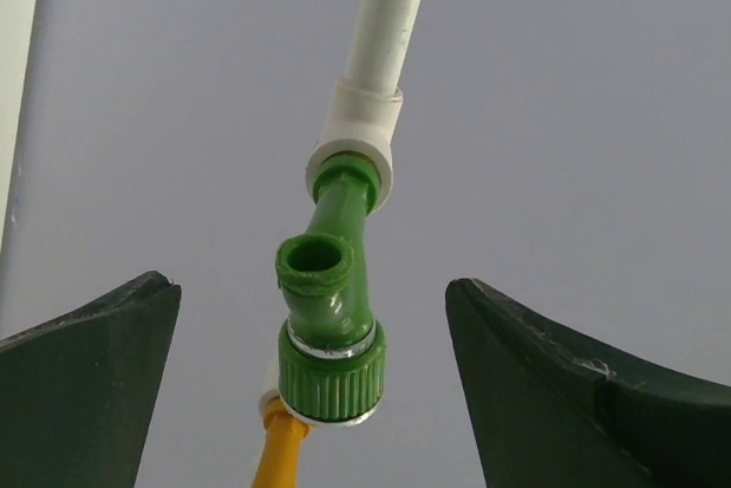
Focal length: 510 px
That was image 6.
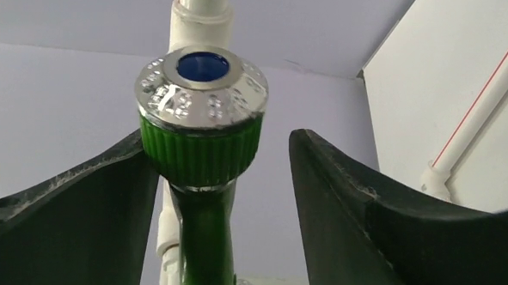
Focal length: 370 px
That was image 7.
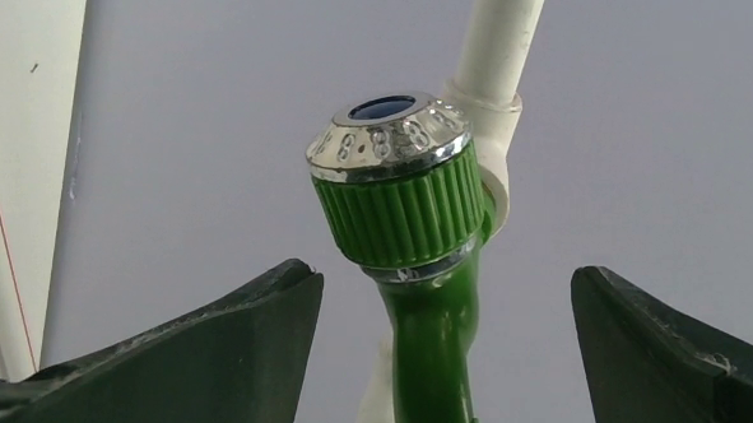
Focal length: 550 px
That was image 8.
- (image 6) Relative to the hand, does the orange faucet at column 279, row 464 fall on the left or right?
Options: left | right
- left
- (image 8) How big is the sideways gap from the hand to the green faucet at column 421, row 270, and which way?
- 5 mm to the left.
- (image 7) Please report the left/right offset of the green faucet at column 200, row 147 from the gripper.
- 5 mm to the left.
